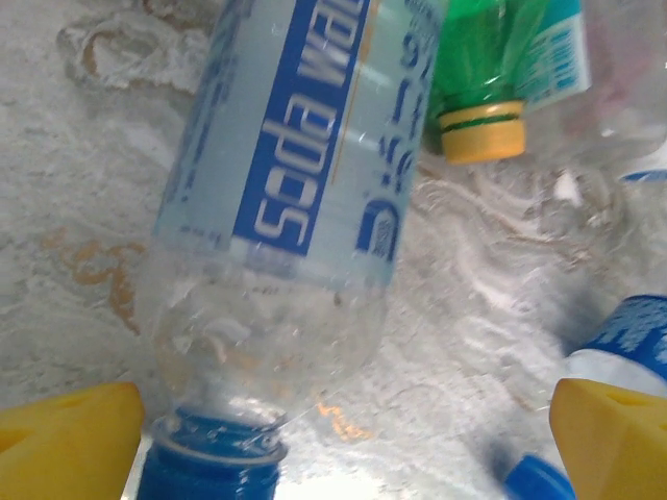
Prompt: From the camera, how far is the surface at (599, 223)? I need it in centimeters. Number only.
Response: 22.7

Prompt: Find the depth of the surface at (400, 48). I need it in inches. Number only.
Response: 3.9

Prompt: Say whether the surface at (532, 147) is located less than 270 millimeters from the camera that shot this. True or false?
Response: true

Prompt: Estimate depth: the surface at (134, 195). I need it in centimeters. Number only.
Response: 12.1

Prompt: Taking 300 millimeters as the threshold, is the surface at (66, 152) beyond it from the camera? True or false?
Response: false

